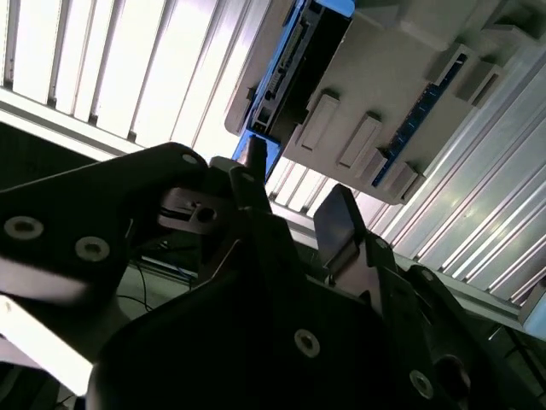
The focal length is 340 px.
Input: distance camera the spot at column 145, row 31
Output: The depth at the spot at column 145, row 31 is 29.2 centimetres.
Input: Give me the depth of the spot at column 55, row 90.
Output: The photo places the spot at column 55, row 90 at a depth of 31.9 centimetres.
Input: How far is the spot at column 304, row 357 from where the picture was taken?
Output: As far as I can tell, the spot at column 304, row 357 is 6.2 centimetres from the camera.
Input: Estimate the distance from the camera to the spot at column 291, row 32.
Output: The spot at column 291, row 32 appears at a camera distance of 16.3 centimetres.
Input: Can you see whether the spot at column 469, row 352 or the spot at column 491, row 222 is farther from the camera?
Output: Of the spot at column 469, row 352 and the spot at column 491, row 222, the more distant from the viewpoint is the spot at column 491, row 222.
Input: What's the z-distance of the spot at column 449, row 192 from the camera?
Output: In camera coordinates, the spot at column 449, row 192 has a depth of 36.8 centimetres.
